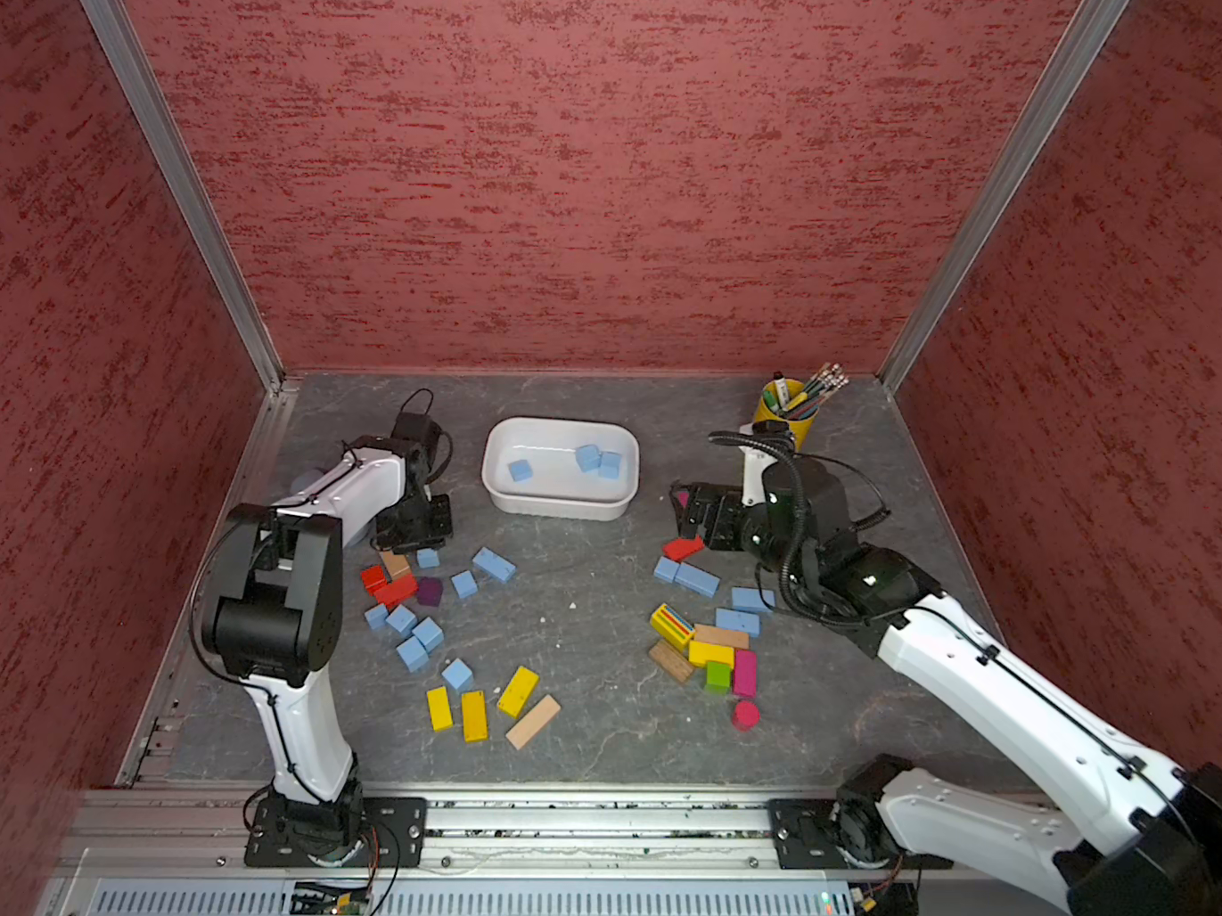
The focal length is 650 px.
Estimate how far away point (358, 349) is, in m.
1.218
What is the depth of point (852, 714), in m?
0.848
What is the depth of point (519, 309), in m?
1.132
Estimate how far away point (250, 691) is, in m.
0.549
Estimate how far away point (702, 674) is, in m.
0.865
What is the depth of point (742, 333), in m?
1.175
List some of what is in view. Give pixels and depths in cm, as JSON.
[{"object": "magenta cylinder block", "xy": [745, 715], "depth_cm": 82.8}, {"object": "striped yellow block", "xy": [668, 623], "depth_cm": 89.9}, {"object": "long red block", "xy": [373, 579], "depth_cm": 93.4}, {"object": "yellow long block", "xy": [517, 694], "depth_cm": 85.0}, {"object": "long tan wooden block", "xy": [523, 730], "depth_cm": 82.1}, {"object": "green cube block", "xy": [717, 680], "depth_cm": 84.6}]
